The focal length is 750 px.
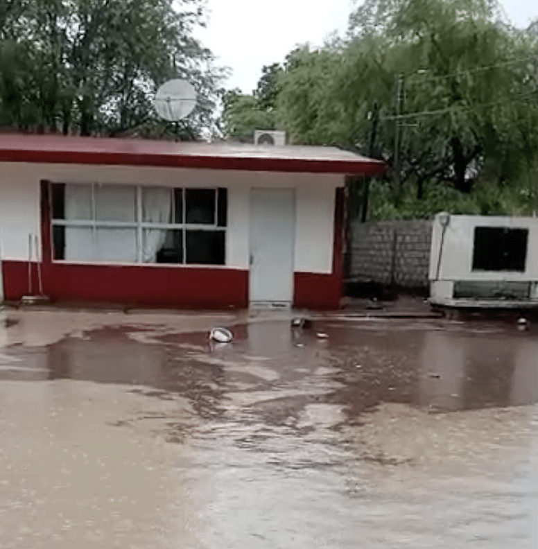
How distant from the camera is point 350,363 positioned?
828 cm

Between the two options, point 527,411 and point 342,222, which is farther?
point 342,222

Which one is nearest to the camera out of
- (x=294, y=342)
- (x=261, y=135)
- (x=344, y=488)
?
(x=344, y=488)

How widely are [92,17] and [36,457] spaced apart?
693 inches

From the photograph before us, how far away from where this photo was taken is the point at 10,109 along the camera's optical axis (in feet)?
65.5

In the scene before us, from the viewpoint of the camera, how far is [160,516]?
13.5ft

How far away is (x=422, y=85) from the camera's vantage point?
16219 millimetres

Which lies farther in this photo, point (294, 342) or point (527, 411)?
point (294, 342)

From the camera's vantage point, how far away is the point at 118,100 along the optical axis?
21406mm

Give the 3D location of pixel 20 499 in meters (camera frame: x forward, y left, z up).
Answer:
(4.27, 1.43, -1.29)

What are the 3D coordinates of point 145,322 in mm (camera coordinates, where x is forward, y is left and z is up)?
(10547, 1741, -682)

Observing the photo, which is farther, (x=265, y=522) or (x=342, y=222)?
(x=342, y=222)

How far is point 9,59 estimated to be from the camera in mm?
19031

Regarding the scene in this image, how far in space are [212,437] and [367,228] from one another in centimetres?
1251

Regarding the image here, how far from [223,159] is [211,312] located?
2383mm

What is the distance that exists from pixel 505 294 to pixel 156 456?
359 inches

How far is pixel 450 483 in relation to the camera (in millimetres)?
4734

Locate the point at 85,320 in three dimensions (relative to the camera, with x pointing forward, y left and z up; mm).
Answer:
(10539, 2593, -652)

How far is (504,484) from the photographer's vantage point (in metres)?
4.76

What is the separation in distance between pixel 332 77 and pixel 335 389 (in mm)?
12140

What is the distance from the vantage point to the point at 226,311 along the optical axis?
11.8 meters

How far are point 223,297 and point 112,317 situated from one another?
6.66 ft

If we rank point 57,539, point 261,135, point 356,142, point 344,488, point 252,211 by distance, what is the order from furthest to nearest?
1. point 356,142
2. point 261,135
3. point 252,211
4. point 344,488
5. point 57,539
